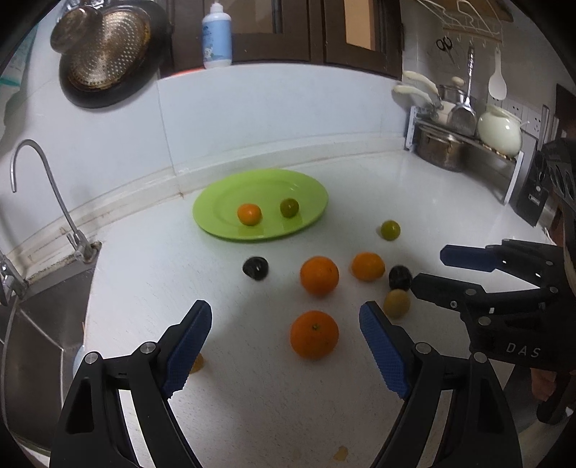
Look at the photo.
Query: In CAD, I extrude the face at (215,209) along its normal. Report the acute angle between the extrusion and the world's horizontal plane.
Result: Approx. 66 deg
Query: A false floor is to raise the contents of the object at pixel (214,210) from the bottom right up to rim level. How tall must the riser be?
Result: Approx. 16 millimetres
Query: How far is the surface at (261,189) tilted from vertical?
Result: Approx. 85 deg
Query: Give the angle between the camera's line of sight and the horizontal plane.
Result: Approx. 38 deg
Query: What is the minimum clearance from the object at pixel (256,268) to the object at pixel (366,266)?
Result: Approx. 91 millimetres
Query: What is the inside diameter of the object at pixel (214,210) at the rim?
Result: Approx. 194 millimetres
